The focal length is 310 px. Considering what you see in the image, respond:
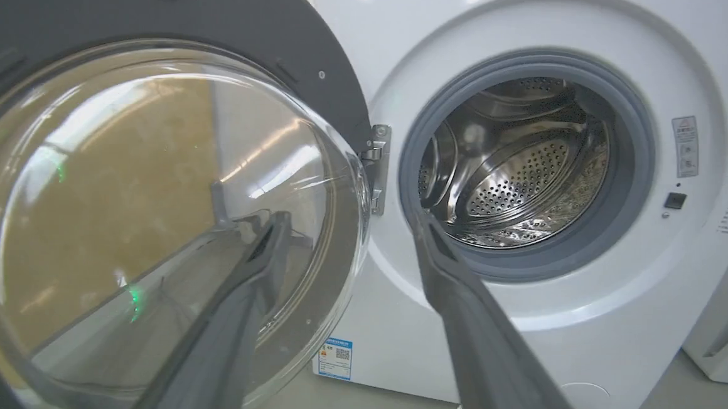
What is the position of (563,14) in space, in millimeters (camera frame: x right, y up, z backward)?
(232, 222, -348)

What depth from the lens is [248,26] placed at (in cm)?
23.1

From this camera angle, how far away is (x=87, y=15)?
162 mm

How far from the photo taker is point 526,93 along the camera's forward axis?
2.231 feet

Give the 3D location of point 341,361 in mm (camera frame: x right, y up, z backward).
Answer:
(-45, -310, -606)

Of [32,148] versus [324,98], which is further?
[324,98]

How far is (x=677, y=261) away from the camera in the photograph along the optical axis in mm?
416

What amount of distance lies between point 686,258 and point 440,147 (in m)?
0.504

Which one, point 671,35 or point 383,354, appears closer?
point 671,35

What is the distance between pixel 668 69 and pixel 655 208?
0.592 feet

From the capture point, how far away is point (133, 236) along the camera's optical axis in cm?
18.1

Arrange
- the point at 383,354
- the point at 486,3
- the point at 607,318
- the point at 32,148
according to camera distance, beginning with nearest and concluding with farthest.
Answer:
the point at 32,148, the point at 486,3, the point at 607,318, the point at 383,354

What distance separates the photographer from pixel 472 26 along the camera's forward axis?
37.2 centimetres

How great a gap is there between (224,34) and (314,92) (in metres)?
0.097

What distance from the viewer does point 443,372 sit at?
56.7cm

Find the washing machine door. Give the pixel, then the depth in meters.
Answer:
(147, 190), 0.182 meters

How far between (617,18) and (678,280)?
1.209 ft

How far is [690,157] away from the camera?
1.243 ft
